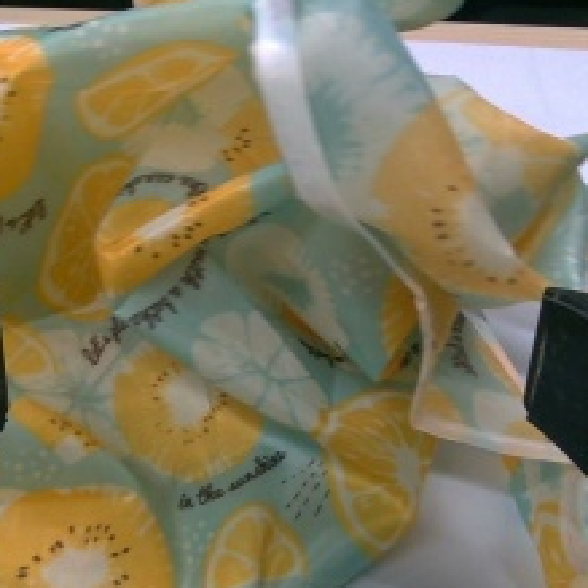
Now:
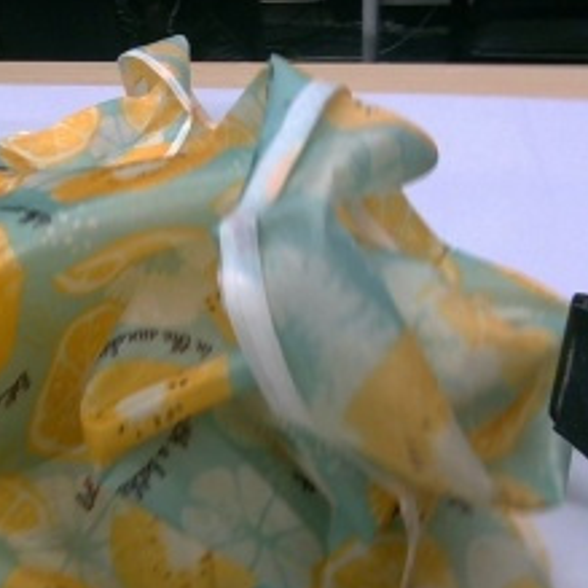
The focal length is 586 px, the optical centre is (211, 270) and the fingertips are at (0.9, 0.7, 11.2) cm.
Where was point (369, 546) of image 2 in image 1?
[373, 401]
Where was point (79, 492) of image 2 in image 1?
[85, 348]
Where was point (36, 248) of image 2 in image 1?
[65, 49]
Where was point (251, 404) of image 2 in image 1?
[267, 234]
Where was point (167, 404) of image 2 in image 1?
[186, 223]
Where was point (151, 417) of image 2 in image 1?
[169, 237]
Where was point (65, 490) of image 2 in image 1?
[72, 344]
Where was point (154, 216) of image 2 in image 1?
[185, 28]
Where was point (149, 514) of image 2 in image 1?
[156, 359]
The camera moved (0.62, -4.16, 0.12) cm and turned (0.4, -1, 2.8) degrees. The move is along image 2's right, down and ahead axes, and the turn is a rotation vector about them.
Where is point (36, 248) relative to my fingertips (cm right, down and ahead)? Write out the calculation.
In image 1: (65, 49)
Lens distortion: small
With the camera's turn undone = (65, 49) rotated by (-0.4, 1, -2.8) degrees = (66, 62)
Disparity in y = 62 - 248 = -186 px
Pixels from centre = 62 - 270 = -208 px
Depth = (focal length · move down - pixels from centre · move ahead) / disparity = (586 · (-4.16) - (-208) · 0.12) / (-186) = (-2437.76 - (-24.96)) / (-186) = -2412.8 / (-186) = 13.0 cm
Right of the camera = (x - centre x) · depth / focal length = (36 - 211) · 13.0 / 586 = -3.9 cm
Down from the camera = (y - centre y) · depth / focal length = (248 - 270) · 13.0 / 586 = -0.5 cm
From the fingertips = (right, down, depth) - fingertips = (-3.9, -0.5, 13.0) - (0.9, 0.7, 11.2) = (-4.8, -1.2, 1.8) cm
If I closed now, would that point be between the fingertips? no
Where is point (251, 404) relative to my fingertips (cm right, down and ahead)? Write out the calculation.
In image 1: (267, 234)
Lens distortion: small
With the camera's turn undone = (267, 234) rotated by (-0.4, 1, -2.8) degrees = (276, 235)
Disparity in y = 235 - 404 = -169 px
Pixels from centre = 235 - 270 = -35 px
Depth = (focal length · move down - pixels from centre · move ahead) / disparity = (586 · (-4.16) - (-35) · 0.12) / (-169) = (-2437.76 - (-4.2)) / (-169) = -2433.56 / (-169) = 14.4 cm
Right of the camera = (x - centre x) · depth / focal length = (251 - 211) · 14.4 / 586 = 1.0 cm
Down from the camera = (y - centre y) · depth / focal length = (404 - 270) · 14.4 / 586 = 3.3 cm
From the fingertips = (right, down, depth) - fingertips = (1.0, 3.3, 14.4) - (0.9, 0.7, 11.2) = (0.1, 2.6, 3.2) cm
If I closed now, would that point be between the fingertips? no
